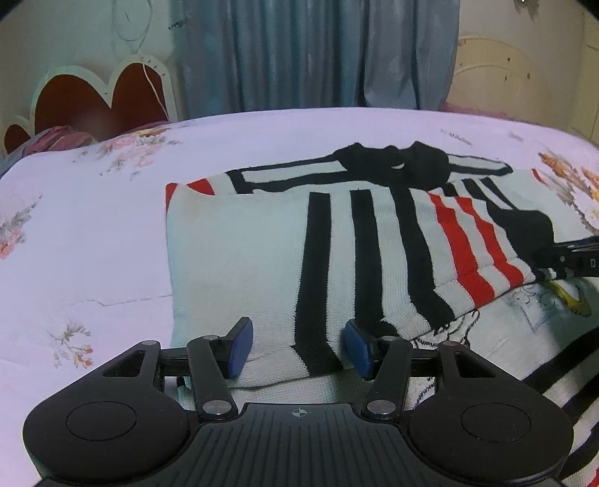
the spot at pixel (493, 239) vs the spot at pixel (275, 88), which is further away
The spot at pixel (275, 88).
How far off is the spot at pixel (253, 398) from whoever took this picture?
12.6 cm.
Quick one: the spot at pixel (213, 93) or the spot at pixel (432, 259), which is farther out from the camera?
The spot at pixel (213, 93).
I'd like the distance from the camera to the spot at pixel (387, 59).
112.2 cm.
